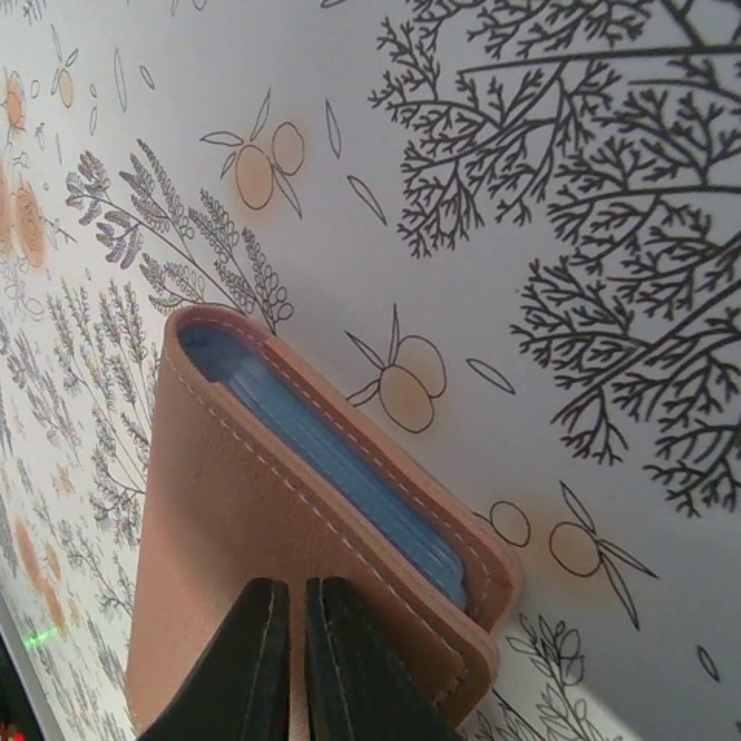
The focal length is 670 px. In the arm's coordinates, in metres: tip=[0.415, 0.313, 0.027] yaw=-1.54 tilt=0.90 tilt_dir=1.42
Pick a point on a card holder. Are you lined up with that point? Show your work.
Card holder: at (294, 500)
Where the gripper would land if lowered vertically: (398, 567)
Error right in the picture ≈ -0.006 m
Error up in the picture ≈ 0.015 m
Picture right, in the arm's axes = (cos(yaw), sin(yaw)) = (cos(-1.54), sin(-1.54)) = (0.031, -1.000)
Picture up, in the arm's axes = (-sin(yaw), cos(yaw)) = (1.000, 0.031)
Move = error right × picture right + error up × picture up = -0.006 × (0.031, -1.000) + 0.015 × (1.000, 0.031) = (0.015, 0.006) m
Goal = tip + move = (0.415, 0.313) + (0.015, 0.006) = (0.430, 0.319) m
Length of the move = √(0.015² + 0.006²) = 0.016 m
Lined up (within 0.02 m)? 0.016 < 0.02, so yes
